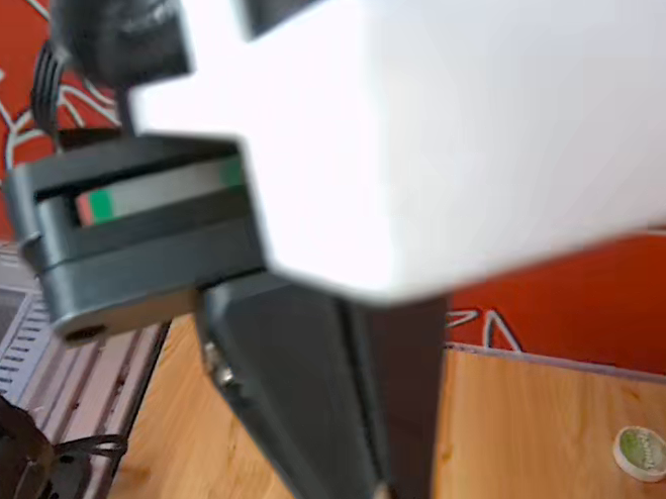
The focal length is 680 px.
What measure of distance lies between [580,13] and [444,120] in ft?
0.045

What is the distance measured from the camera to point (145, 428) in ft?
1.781

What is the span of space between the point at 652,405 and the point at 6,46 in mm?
627

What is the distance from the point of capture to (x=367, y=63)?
2.03 inches

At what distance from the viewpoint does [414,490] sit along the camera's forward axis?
133 mm

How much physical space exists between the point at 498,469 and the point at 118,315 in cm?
49.3

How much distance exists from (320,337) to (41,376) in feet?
1.688

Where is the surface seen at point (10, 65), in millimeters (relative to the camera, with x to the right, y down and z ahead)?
(-269, -140, 569)

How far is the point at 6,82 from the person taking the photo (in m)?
0.580

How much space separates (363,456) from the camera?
131 millimetres

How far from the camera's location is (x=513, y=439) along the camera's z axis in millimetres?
574

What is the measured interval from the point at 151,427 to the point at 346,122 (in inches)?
21.04

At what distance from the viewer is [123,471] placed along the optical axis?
511mm

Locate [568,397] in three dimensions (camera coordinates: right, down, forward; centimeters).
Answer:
(21.2, 12.7, 61.6)

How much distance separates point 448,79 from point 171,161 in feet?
0.273

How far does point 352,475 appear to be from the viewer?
0.131 m

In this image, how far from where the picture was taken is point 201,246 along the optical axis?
0.123 meters

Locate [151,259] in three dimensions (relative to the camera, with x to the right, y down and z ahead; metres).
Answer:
(-0.032, 0.002, 0.119)
